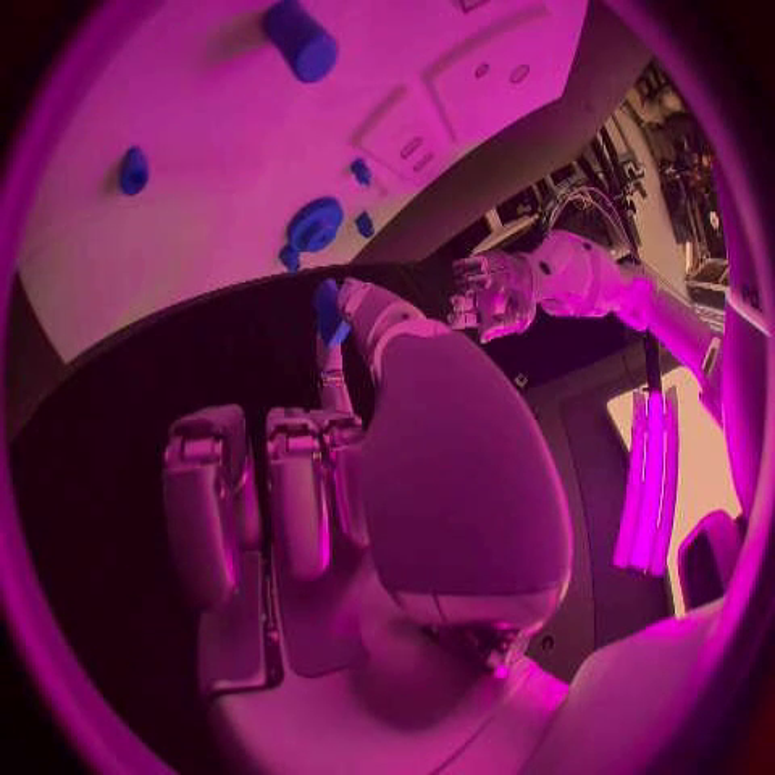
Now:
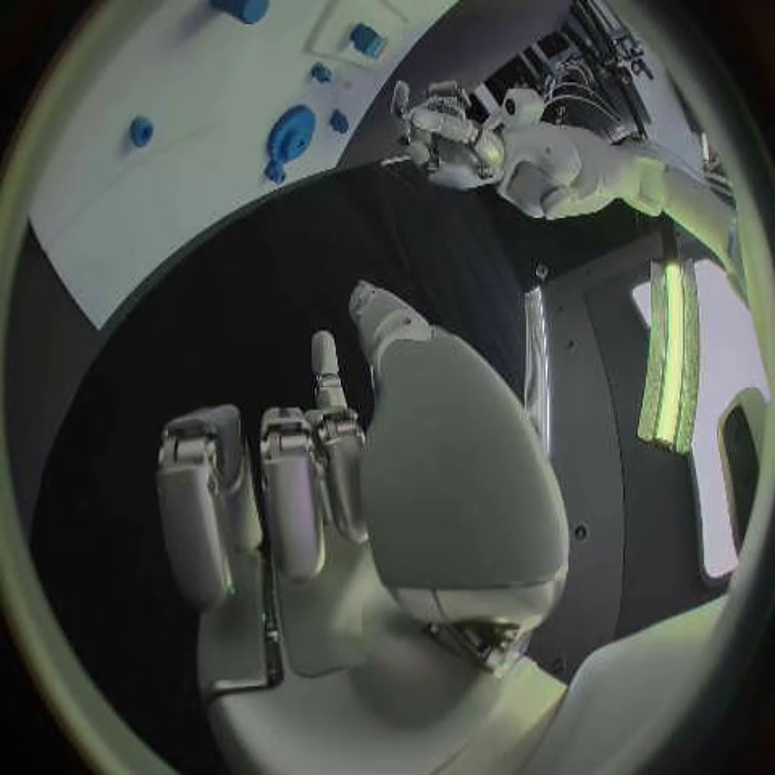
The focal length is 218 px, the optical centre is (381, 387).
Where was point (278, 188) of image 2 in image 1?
[290, 272]
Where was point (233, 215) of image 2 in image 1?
[236, 287]
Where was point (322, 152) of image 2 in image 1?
[341, 250]
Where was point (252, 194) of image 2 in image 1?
[262, 271]
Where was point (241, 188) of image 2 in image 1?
[251, 263]
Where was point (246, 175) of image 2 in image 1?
[259, 252]
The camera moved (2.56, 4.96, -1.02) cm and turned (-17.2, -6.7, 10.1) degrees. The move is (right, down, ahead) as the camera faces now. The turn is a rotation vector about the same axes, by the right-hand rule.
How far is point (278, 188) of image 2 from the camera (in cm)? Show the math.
Match in image 1: (290, 272)
Lens distortion: too large to triangulate
Estimated depth ≈ 23.7 cm
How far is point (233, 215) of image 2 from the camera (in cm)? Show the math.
Match in image 1: (236, 287)
Lens distortion: too large to triangulate
Estimated depth ≈ 20.1 cm
